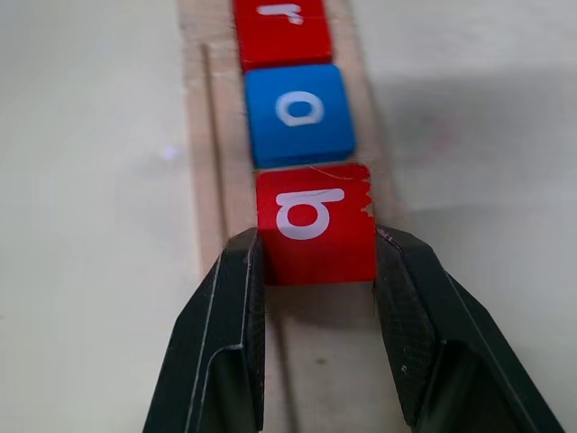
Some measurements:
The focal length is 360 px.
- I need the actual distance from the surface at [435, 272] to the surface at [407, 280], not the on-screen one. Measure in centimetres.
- Just about 0.6 centimetres.
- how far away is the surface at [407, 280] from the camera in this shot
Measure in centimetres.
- Maybe 7.0 centimetres.
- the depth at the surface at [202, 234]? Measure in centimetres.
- It's about 11.8 centimetres away.
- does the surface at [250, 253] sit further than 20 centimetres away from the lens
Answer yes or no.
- no
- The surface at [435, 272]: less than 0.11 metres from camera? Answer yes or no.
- yes
